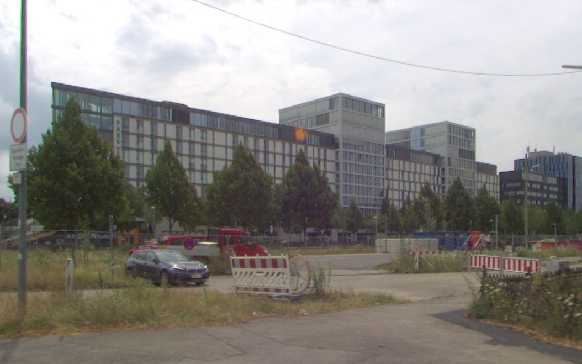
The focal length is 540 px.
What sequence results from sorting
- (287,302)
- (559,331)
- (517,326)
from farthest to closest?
(287,302) → (517,326) → (559,331)

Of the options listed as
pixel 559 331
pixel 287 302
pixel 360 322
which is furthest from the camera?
pixel 287 302

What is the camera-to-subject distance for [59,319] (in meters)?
8.98

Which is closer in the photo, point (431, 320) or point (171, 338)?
point (171, 338)

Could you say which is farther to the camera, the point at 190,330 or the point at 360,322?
the point at 360,322

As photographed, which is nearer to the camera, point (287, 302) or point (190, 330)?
point (190, 330)

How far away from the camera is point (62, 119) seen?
54.8 meters

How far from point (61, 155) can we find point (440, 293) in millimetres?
43896

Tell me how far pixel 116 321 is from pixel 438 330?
5476 millimetres

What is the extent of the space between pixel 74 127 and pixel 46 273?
36672 mm

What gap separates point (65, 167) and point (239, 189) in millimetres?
20124

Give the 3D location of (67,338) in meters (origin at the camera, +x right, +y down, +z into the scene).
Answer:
(-3.26, 2.21, 8.01)

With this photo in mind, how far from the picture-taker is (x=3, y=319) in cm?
911

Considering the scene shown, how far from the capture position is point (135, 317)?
374 inches

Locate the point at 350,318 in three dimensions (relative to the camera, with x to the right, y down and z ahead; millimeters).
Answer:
(1168, 2573, 10371)

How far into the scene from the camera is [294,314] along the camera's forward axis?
1102cm

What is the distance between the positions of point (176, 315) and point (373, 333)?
4.11 metres

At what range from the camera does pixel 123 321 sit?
30.6ft

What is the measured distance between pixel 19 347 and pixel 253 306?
4.81 meters

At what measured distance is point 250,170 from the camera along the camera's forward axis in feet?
219

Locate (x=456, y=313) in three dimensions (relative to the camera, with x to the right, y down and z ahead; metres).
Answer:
(3.50, 2.65, 11.02)

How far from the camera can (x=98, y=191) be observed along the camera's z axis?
52495 millimetres

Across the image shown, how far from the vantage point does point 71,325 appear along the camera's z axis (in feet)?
28.7
